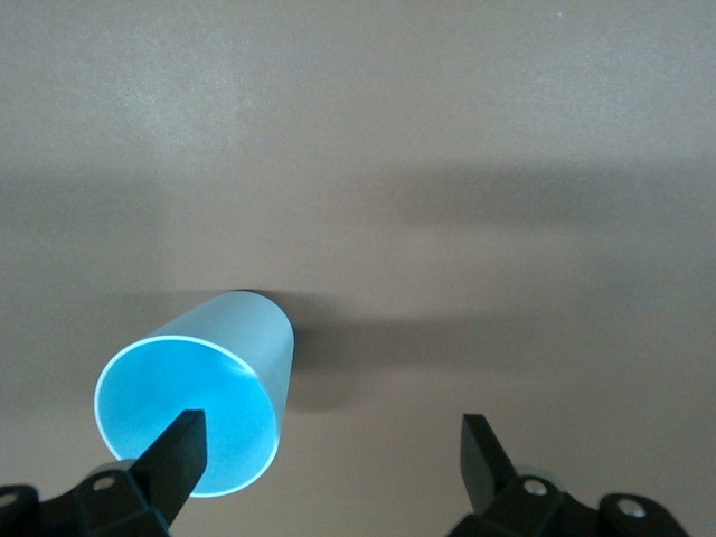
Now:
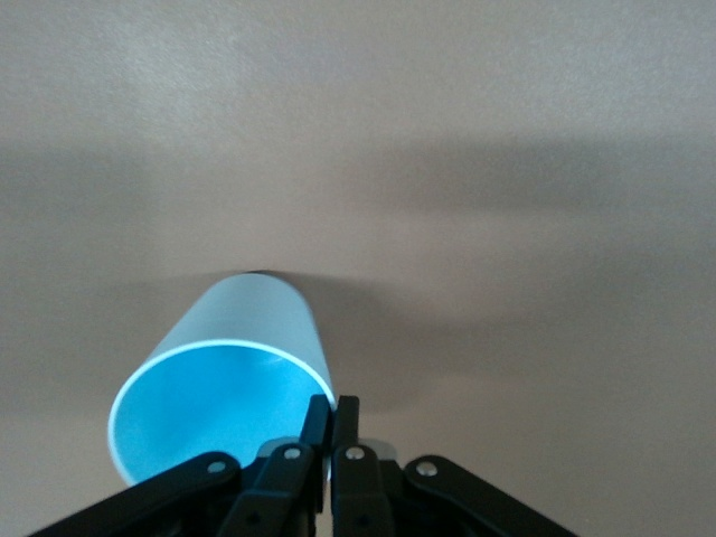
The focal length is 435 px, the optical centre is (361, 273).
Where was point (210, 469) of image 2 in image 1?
on the gripper
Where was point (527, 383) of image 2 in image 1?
[489, 397]
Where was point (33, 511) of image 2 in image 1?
hidden
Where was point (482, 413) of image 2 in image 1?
[451, 424]
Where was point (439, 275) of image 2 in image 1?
[409, 303]
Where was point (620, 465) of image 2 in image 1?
[576, 472]
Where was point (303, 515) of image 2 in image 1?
on the gripper
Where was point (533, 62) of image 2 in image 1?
[482, 127]
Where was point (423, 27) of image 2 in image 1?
[391, 99]
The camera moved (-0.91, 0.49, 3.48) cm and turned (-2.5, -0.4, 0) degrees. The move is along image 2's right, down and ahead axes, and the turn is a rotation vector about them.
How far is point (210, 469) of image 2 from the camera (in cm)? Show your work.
In image 1: it moves with the camera, so can't triangulate
Depth by eye: about 10.8 cm
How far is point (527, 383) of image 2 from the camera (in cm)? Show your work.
In image 1: (489, 397)
Lens distortion: small
Without the rotation = (489, 397) rotated by (2.5, 0.4, 0) degrees = (491, 377)
Disparity in x = 491 - 527 = -36 px
Pixels from centre = 491 - 361 = 130 px
Depth = (focal length * move right - pixels from centre * move ahead) / disparity = (435 * (-0.91) - 130 * 3.48) / (-36) = (-395.85 - 452.4) / (-36) = -848.25 / (-36) = 23.6 cm
